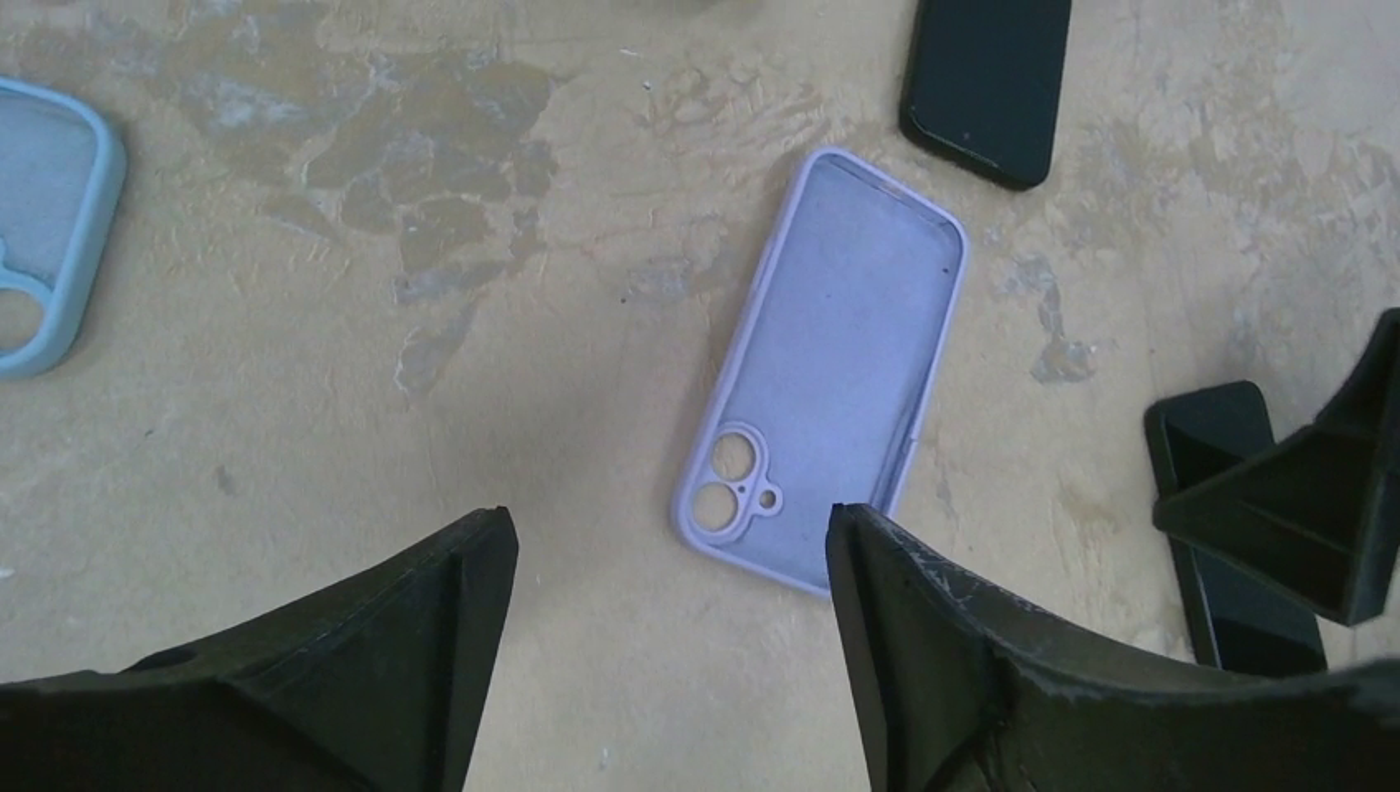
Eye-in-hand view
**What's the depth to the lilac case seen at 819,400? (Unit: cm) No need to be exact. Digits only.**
25

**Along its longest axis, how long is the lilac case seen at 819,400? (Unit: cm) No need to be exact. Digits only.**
15

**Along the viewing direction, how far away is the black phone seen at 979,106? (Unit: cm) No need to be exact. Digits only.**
28

